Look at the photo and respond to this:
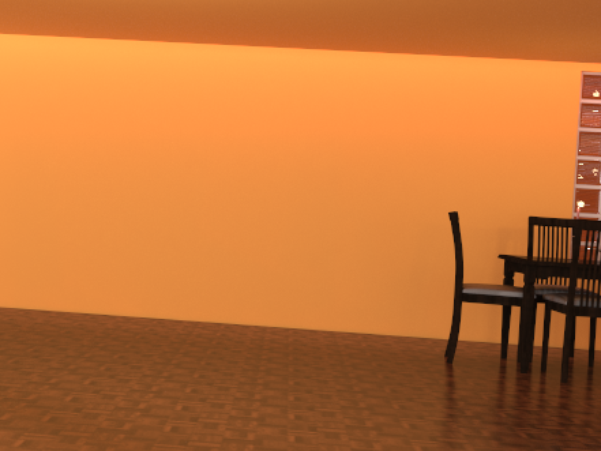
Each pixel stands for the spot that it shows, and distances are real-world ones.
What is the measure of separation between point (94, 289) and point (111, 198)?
1.96 feet

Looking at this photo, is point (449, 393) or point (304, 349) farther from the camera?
point (304, 349)

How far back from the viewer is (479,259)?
770 cm

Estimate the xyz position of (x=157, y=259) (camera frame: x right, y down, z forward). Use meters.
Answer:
(-0.91, 0.22, 7.68)

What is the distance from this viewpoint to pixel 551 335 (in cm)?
771

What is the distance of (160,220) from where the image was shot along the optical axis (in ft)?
25.2

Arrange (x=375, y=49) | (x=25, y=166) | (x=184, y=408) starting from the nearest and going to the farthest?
(x=184, y=408)
(x=375, y=49)
(x=25, y=166)

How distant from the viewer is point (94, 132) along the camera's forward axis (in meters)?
7.66

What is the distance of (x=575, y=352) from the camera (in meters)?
7.51

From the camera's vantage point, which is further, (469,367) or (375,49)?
(375,49)

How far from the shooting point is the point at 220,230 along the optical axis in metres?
7.68

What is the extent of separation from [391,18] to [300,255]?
2175 mm

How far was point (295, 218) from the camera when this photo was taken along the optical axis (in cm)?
768

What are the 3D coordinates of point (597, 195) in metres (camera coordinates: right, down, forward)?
(1.82, -0.19, 7.72)

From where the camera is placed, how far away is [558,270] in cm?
630

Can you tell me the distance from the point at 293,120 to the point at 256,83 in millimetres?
330

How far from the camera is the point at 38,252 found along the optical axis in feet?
25.2

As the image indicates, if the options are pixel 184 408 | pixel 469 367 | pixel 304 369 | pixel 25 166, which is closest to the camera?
pixel 184 408

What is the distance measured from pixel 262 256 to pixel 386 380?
219 cm

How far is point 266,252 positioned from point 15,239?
5.31 ft

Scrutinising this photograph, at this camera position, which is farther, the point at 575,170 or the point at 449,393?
the point at 575,170

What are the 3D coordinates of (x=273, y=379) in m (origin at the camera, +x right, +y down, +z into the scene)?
(-0.12, 0.69, 5.42)

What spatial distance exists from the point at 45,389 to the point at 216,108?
10.9 ft
